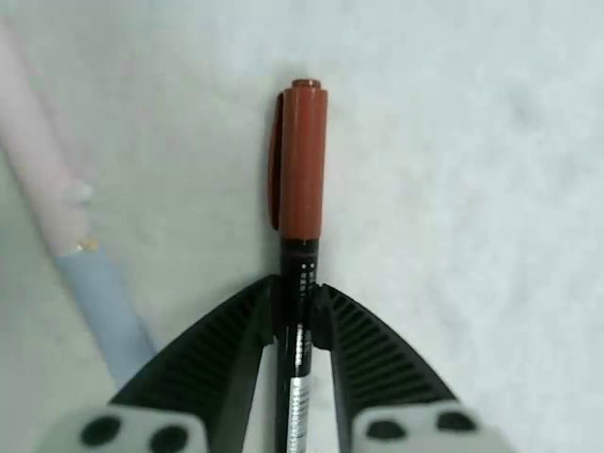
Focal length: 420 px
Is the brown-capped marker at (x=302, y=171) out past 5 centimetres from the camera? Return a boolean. true
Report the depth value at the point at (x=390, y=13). 12.0 centimetres
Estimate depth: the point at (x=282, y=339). 12.8 centimetres
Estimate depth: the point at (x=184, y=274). 13.3 centimetres
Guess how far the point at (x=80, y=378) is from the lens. 13.9 centimetres
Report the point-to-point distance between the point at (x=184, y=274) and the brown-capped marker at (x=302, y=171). 5.0 centimetres
